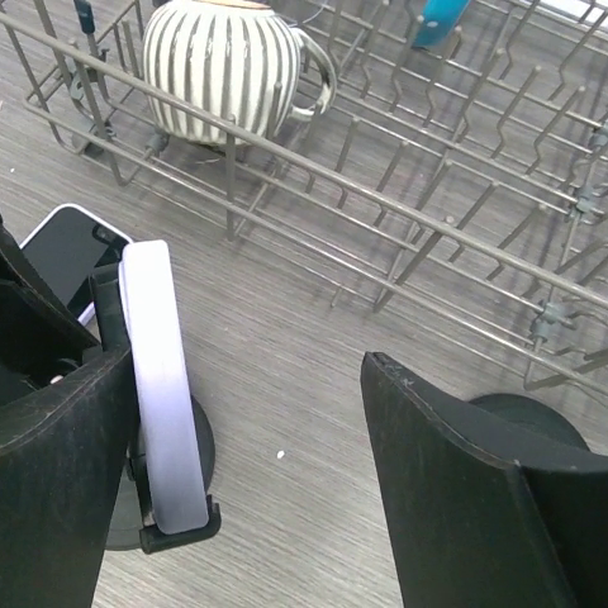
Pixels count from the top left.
<question>If a marble started at the dish rack located at (488, 222) and rolled straight toward the right edge of the photo, would it cross the photo's centre line?
[A] no
[B] yes</question>
<answer>A</answer>
<question>Holding the phone located at (74, 241) still, which way must the gripper be shifted, right or left as the camera sees it, to end up at the phone located at (74, 241)?
[A] right
[B] left</question>
<answer>B</answer>
<question>Suppose the right side of the image were blacked out. Would the phone located at (74, 241) be hidden?
[A] no
[B] yes</question>
<answer>A</answer>
